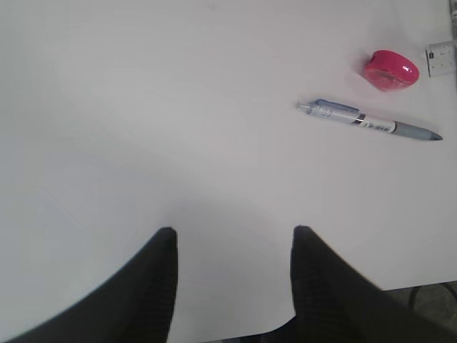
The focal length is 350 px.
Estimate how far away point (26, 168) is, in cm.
27.1
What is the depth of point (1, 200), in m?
0.27
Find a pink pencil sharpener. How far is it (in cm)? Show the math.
Pixel: (390, 69)
Edges: (369, 56), (409, 86)
Size in pixels = √((409 − 369)² + (86 − 56)²) = 50 px
Actual size ≈ 4.2 cm
Distance from the camera = focal length × actual size / size in pixels = 350 × 4.2 / 50 = 29.4 cm
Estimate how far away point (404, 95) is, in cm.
33.1
